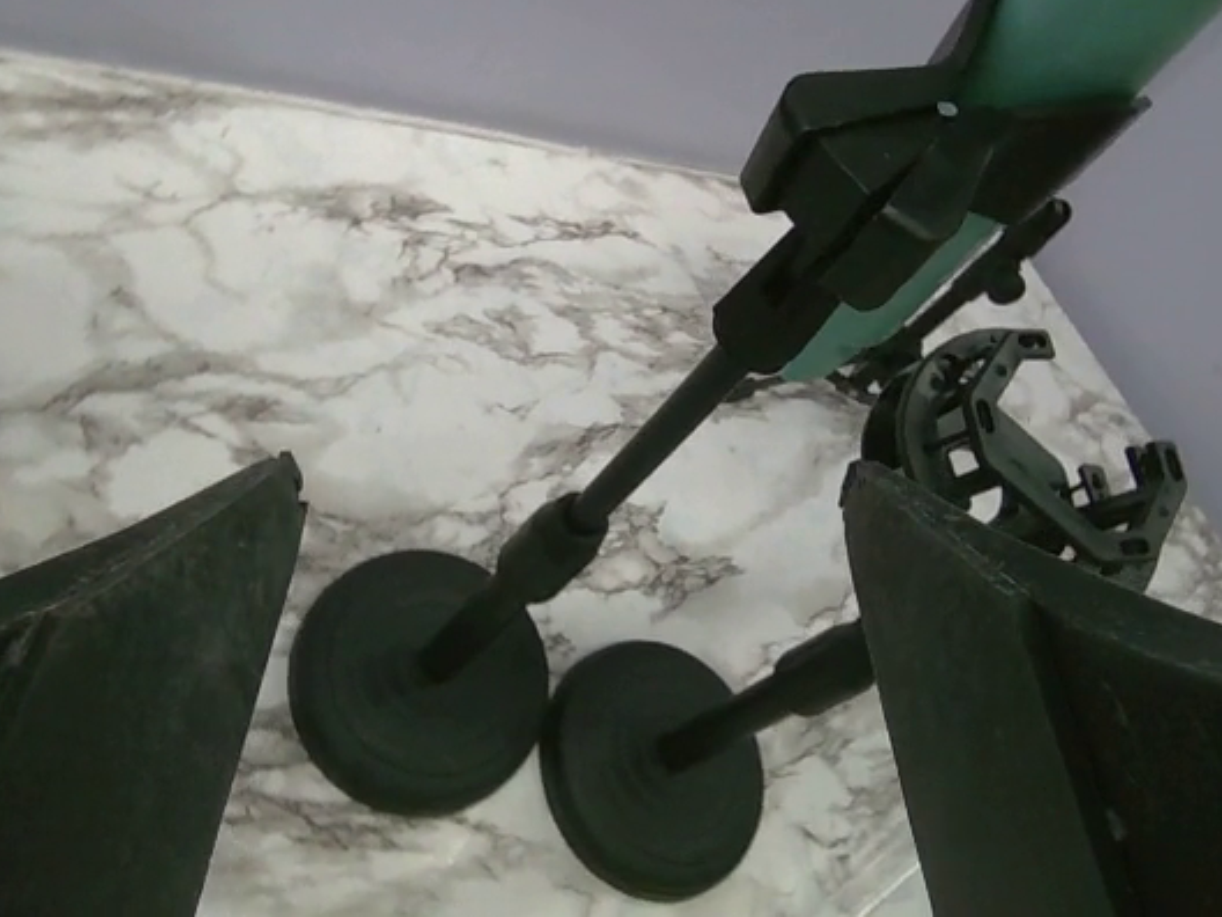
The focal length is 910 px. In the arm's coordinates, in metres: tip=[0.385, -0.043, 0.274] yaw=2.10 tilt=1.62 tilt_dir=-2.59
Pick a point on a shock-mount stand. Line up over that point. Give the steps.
Shock-mount stand: pixel (420, 679)
Going straight down, the gripper lands at: (262, 867)
Error right in the image ~ 0.042 m
Error up in the image ~ 0.070 m
Image right, in the arm's axes = (cos(yaw), sin(yaw)) = (cos(2.10), sin(2.10)) = (-0.505, 0.863)
Image up, in the arm's axes = (-sin(yaw), cos(yaw)) = (-0.863, -0.505)
Move = error right * image right + error up * image up = 0.042 * (-0.505, 0.863) + 0.070 * (-0.863, -0.505) = (-0.082, 0.001) m
Target = tip + move = (0.385, -0.043) + (-0.082, 0.001) = (0.303, -0.042) m
Distance to move = sqrt((-0.082)**2 + 0.001**2) = 0.082 m
Lined up to begin with (within 0.02 m)? 0.082 >= 0.02, so no
